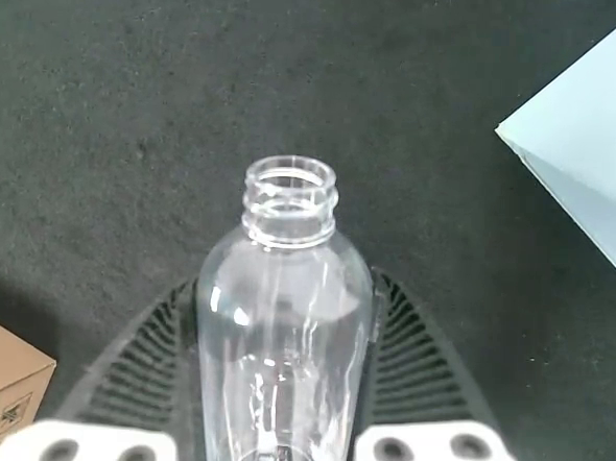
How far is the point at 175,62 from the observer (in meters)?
0.27

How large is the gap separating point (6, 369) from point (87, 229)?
0.307 ft

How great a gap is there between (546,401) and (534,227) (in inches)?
3.56

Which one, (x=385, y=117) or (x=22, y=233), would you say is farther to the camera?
(x=22, y=233)

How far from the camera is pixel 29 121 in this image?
0.972 ft

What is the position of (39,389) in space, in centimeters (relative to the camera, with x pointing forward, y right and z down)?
(29.8, -17.0, 10.1)

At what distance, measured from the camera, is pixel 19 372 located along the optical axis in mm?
281

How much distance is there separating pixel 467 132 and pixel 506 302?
90 mm

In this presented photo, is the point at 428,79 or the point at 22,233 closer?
the point at 428,79

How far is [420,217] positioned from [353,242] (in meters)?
0.04

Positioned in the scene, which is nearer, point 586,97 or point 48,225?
point 586,97

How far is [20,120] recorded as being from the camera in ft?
0.98

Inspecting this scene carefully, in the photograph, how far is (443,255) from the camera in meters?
0.25

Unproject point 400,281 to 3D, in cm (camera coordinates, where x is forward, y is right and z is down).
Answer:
(25.9, 5.0, 2.7)

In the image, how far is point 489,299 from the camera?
0.25m

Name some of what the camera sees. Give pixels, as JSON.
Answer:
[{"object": "clear plastic bottle", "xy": [285, 335]}]

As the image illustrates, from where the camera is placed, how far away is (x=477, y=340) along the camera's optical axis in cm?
25.5

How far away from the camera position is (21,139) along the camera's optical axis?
0.981 ft
